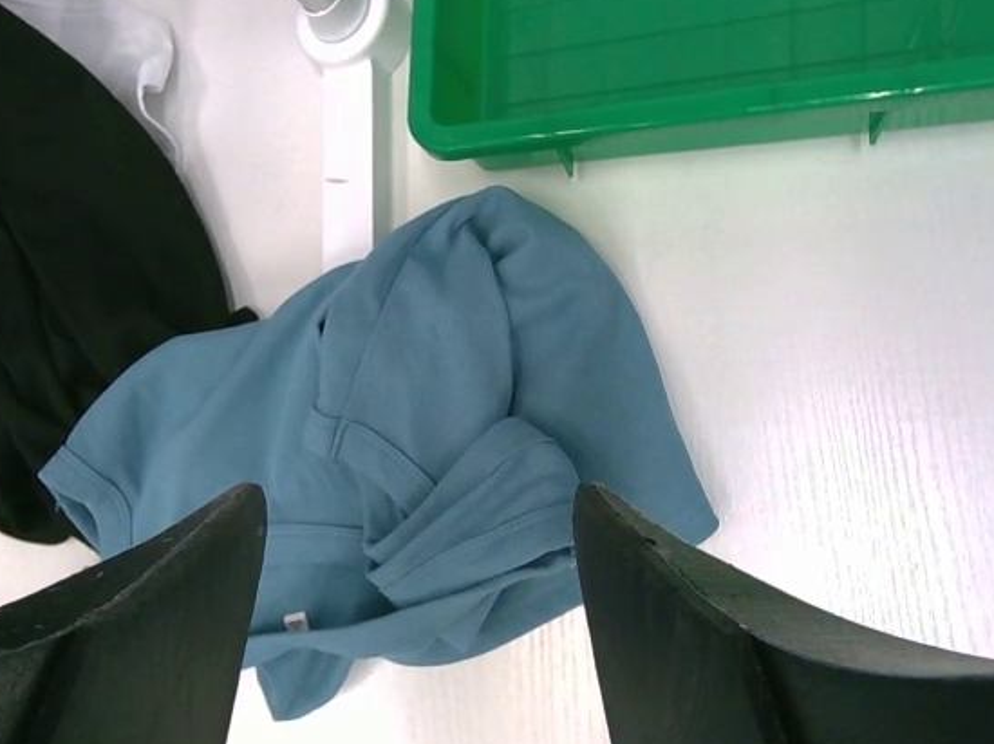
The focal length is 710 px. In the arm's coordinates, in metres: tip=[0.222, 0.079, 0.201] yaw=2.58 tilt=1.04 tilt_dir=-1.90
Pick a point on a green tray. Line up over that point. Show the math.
Green tray: at (546, 58)
Spot straight below the gripper: (552, 492)
Offset right in the image ~ -0.007 m
Offset up in the image ~ 0.213 m
Image right, in the arm's axes = (cos(yaw), sin(yaw)) = (cos(2.58), sin(2.58)) = (-0.846, 0.533)
Image up, in the arm's axes = (-sin(yaw), cos(yaw)) = (-0.533, -0.846)
Move = offset right * image right + offset up * image up = -0.007 * (-0.846, 0.533) + 0.213 * (-0.533, -0.846) = (-0.108, -0.184) m
Target = tip + move = (0.222, 0.079) + (-0.108, -0.184) = (0.114, -0.105) m
Distance to move = sqrt((-0.108)**2 + (-0.184)**2) = 0.213 m
Lined up already (within 0.02 m)? 0.213 >= 0.02, so no
